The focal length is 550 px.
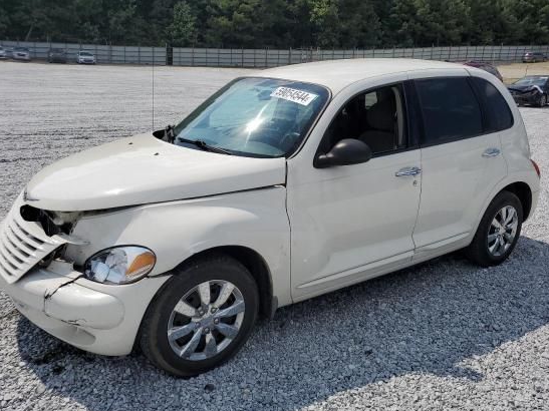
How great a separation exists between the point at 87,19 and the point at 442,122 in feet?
250

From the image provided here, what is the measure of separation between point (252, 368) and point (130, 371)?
740 mm

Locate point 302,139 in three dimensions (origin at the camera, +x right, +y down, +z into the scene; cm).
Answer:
(19, -44, 365)

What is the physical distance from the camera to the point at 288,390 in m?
3.23

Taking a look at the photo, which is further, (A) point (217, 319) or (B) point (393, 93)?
(B) point (393, 93)

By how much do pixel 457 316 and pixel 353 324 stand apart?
84 cm

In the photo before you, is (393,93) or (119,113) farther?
(119,113)

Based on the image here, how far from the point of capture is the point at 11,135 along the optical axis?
11.0m

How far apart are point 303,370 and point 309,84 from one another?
2020 millimetres

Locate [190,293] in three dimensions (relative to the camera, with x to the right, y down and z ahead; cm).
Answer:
(-49, 51, 319)

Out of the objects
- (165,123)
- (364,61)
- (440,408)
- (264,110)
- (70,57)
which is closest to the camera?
(440,408)

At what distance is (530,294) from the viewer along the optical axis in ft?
15.1

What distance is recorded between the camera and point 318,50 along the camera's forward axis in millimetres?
73718

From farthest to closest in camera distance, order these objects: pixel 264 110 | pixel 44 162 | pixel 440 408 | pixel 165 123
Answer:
pixel 165 123
pixel 44 162
pixel 264 110
pixel 440 408

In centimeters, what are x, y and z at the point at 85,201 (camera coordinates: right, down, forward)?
(-107, -2, 313)

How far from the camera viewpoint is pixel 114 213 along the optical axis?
3145 millimetres

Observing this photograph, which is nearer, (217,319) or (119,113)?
(217,319)

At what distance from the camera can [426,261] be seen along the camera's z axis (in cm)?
476

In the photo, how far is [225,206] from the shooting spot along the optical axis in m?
3.31

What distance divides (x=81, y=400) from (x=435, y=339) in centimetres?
233

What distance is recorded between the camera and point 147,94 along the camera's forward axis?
839 inches

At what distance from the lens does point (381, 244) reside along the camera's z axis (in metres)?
4.08

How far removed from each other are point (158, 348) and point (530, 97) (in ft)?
75.2
